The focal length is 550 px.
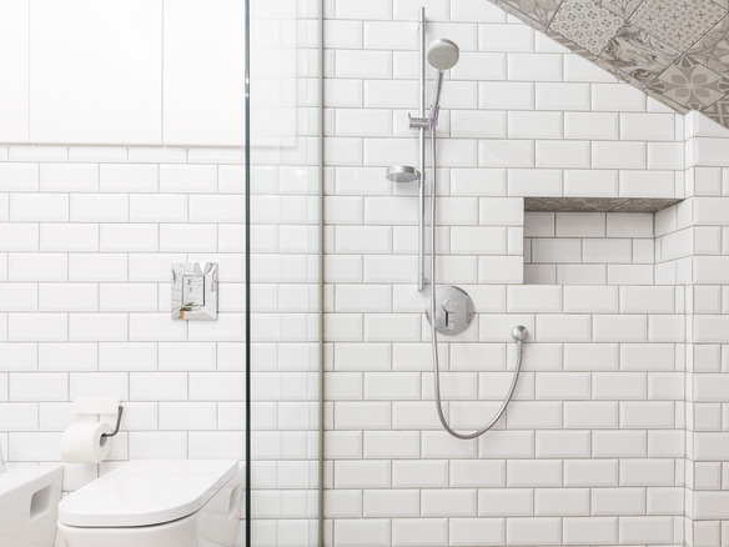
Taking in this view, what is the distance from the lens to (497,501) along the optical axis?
168 centimetres

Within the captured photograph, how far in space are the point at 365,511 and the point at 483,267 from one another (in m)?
0.83

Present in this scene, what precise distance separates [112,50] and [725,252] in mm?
2085

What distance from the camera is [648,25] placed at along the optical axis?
145cm

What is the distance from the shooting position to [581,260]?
5.94ft

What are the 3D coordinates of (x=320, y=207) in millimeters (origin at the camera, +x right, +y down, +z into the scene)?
(-129, -193, 1642)

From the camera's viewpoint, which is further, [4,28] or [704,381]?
[4,28]

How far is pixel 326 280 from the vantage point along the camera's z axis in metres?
1.73

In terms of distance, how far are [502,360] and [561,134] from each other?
733 mm

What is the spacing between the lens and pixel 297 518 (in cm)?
116

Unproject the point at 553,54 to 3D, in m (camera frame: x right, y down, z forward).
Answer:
(0.60, -0.69, 1.71)

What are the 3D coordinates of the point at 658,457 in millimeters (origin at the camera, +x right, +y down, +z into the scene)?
(913, 572, 1665)

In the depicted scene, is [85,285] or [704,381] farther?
[85,285]

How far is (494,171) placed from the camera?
1.71m

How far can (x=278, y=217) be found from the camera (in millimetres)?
995

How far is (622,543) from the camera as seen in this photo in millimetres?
1663

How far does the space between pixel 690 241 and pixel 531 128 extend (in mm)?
600

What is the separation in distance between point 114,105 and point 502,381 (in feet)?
5.15

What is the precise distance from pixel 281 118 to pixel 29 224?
4.30 ft

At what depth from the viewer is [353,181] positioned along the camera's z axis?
5.71 feet
